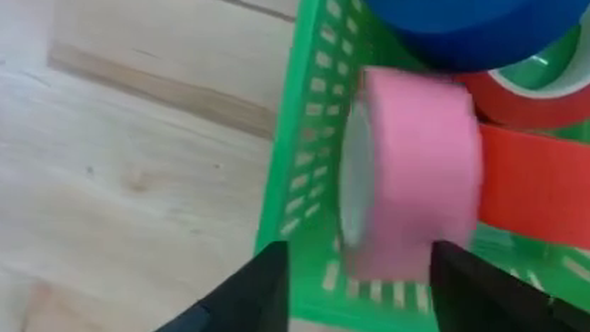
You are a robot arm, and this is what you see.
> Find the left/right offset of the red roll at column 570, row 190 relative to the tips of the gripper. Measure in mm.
47 right
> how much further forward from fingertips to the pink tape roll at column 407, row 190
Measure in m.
0.01
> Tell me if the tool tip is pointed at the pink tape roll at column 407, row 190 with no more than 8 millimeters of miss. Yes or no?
no
